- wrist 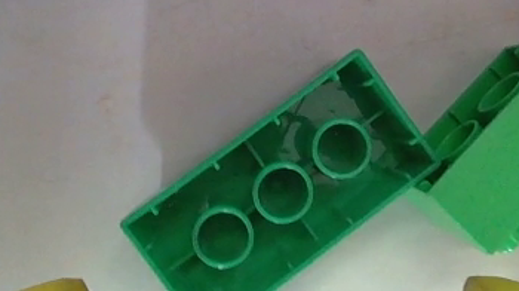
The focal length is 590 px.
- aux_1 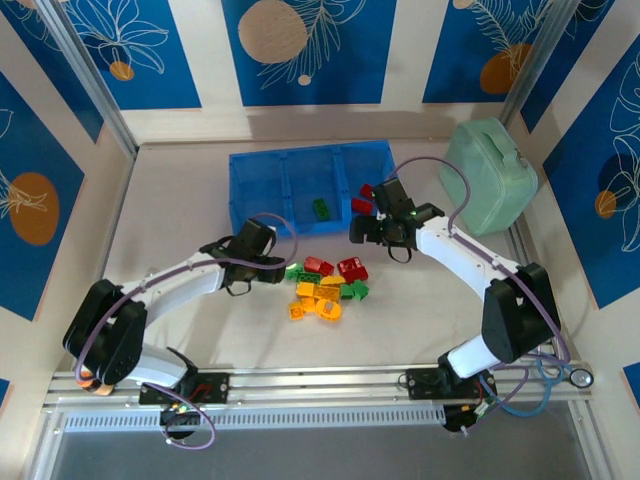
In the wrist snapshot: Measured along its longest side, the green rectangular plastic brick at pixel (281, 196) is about 6.3 cm.
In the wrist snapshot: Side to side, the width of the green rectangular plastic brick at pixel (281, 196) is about 3.1 cm.
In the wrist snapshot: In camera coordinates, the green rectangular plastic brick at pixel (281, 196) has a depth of 13.1 cm.
